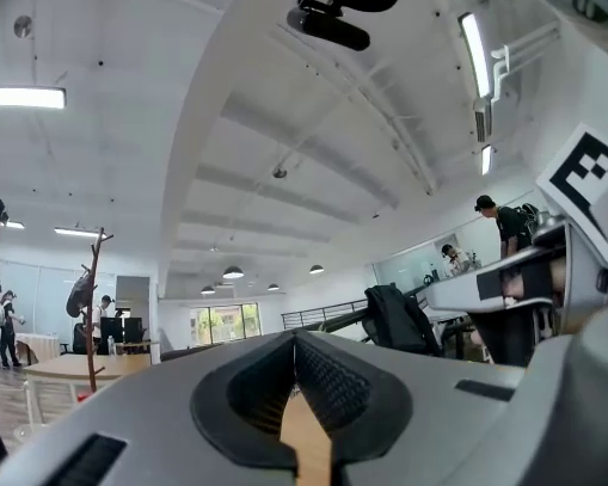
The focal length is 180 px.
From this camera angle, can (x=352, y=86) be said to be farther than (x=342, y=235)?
No

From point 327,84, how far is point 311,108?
572 millimetres

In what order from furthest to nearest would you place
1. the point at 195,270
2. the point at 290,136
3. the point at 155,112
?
the point at 195,270
the point at 290,136
the point at 155,112

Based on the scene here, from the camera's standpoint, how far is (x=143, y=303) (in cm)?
373.6

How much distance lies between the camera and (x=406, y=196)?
540.3cm

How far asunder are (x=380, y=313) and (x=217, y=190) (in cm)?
374.8

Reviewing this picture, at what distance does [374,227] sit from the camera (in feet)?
21.034

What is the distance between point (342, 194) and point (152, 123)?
171.52 inches

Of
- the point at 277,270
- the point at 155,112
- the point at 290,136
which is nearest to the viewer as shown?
the point at 155,112

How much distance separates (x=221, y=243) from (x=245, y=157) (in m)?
3.575

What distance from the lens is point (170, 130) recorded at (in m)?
2.053

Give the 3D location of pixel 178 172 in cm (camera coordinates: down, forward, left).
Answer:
(-53.2, 112.1, 92.5)

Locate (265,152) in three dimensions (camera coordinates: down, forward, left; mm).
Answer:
(-1640, 3005, 673)

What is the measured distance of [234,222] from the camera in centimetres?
491.2

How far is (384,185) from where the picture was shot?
461.1cm

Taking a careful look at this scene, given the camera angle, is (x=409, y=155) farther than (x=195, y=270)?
No

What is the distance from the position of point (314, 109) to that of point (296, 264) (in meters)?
6.849

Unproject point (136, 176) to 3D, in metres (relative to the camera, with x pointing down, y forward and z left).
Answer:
(-1.289, 2.513, 3.131)

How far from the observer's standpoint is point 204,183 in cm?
327.8

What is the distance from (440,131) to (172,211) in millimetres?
4557

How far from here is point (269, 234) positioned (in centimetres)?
586.2

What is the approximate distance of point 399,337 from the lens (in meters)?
1.133

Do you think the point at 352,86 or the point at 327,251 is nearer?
the point at 352,86
